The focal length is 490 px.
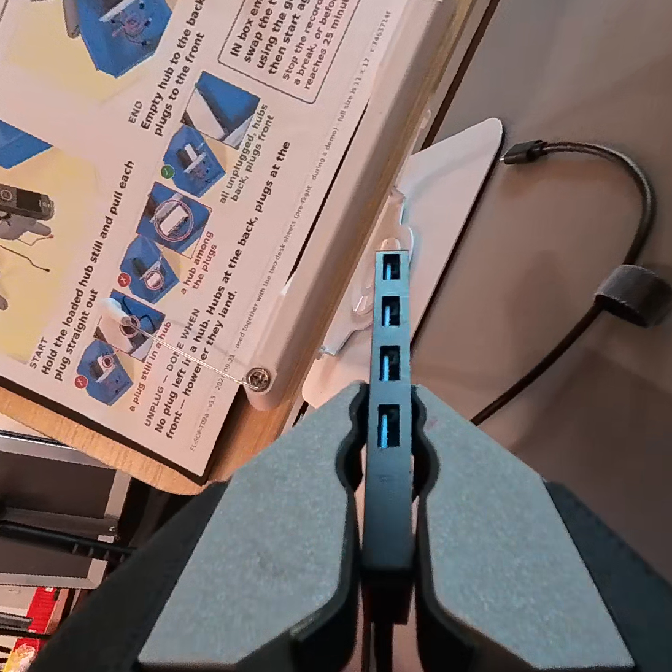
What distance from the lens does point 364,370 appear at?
0.36 meters

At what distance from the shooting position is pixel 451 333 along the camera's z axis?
282mm

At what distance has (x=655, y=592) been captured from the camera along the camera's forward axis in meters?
0.06

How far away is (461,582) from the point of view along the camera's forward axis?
6.7 centimetres

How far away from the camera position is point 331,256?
0.24 metres

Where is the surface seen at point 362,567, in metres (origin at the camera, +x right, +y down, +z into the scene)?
(0.005, 0.045, 0.089)

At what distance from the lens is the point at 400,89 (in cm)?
24.2

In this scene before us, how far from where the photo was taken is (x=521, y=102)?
327mm

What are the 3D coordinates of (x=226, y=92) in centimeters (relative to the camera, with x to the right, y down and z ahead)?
(-5.0, -11.2, 27.6)

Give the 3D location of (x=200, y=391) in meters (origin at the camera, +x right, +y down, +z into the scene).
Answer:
(-0.065, 0.031, 0.255)

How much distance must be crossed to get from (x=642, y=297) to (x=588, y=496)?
0.07m

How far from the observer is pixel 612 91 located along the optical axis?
0.25 metres

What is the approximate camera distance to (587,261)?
212 millimetres
